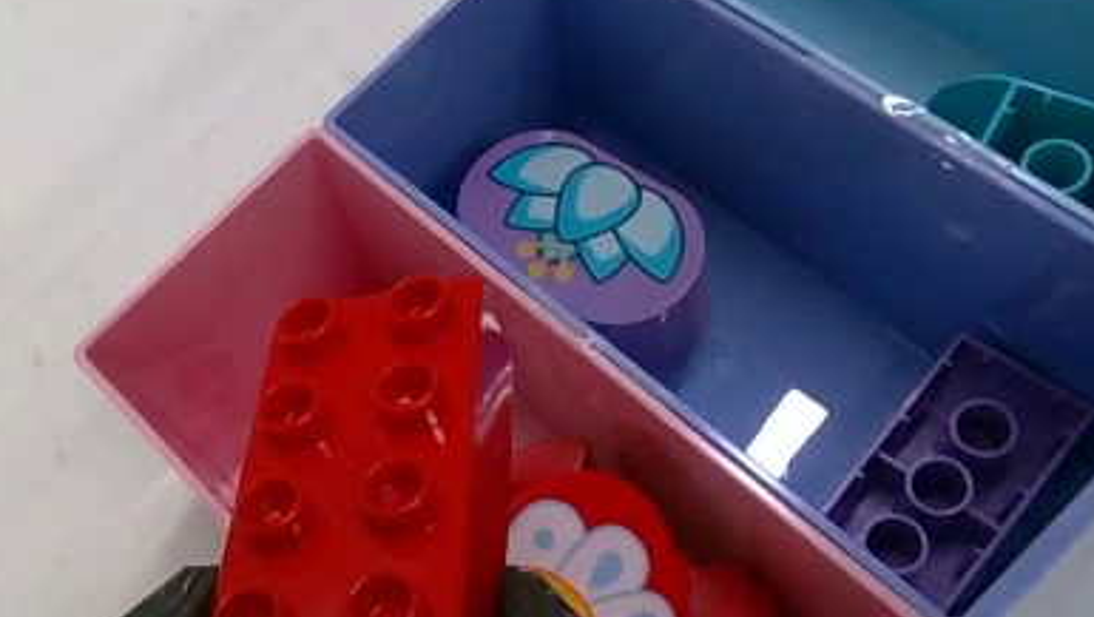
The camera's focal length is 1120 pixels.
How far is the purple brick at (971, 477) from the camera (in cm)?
22.7
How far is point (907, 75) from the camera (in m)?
0.288
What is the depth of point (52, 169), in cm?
35.6
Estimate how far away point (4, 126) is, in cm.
36.9
